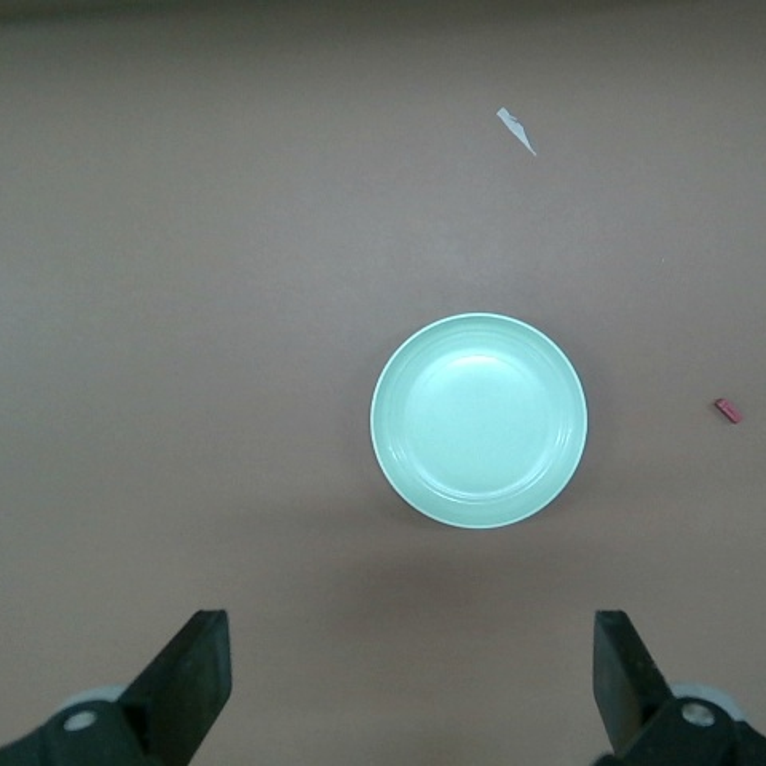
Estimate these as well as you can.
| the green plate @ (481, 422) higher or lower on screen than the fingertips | Higher. |
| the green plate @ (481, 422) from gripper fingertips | 42.3 centimeters. |
